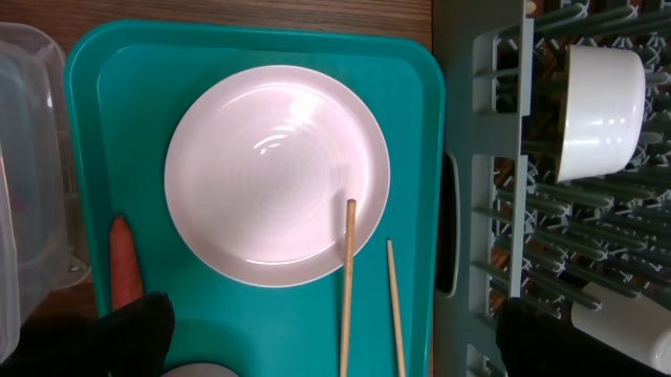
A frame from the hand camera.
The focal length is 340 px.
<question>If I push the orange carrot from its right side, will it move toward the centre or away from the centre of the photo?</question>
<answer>away from the centre</answer>
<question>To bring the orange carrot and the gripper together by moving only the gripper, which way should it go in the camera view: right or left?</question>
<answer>left</answer>
